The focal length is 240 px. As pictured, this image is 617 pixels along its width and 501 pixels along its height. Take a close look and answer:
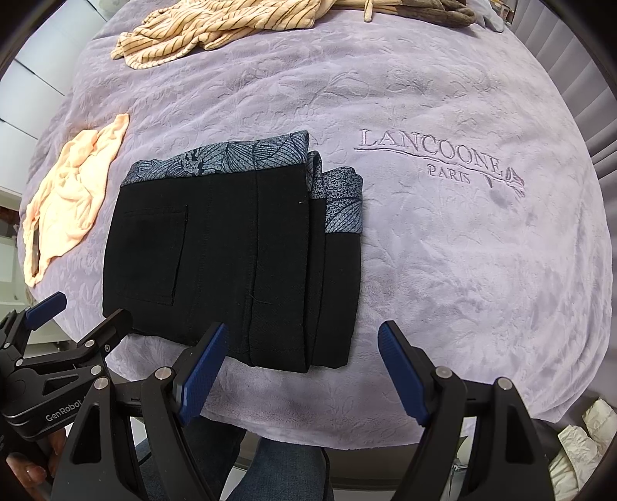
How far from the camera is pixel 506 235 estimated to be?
20.7 centimetres

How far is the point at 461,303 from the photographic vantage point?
18.6 cm

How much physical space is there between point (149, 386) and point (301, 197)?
15.9 centimetres

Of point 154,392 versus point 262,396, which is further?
point 262,396

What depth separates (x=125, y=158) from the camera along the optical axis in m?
0.302

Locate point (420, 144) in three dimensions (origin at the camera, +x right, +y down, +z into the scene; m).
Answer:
(0.143, -0.143, 0.239)

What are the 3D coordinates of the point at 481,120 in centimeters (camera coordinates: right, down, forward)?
(25.9, -20.6, 22.5)

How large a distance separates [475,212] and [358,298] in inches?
6.79

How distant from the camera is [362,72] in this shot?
0.787ft

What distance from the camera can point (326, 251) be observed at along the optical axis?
188 millimetres

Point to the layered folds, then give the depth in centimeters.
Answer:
(331, 269), 18.6 centimeters

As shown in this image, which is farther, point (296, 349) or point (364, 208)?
point (364, 208)

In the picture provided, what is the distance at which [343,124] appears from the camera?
0.837 feet

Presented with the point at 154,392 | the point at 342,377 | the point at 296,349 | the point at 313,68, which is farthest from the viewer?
the point at 313,68

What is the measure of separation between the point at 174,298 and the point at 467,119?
0.424m

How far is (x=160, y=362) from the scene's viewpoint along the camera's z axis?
0.237 m

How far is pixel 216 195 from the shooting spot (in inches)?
7.95

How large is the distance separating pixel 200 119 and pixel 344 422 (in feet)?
1.428
